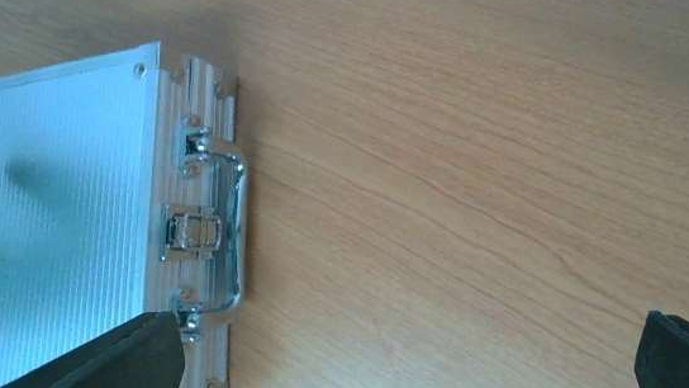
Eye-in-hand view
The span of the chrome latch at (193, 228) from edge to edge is 3.2 centimetres.
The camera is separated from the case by 26.3 centimetres.
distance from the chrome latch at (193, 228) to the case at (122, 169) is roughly 5.0 centimetres
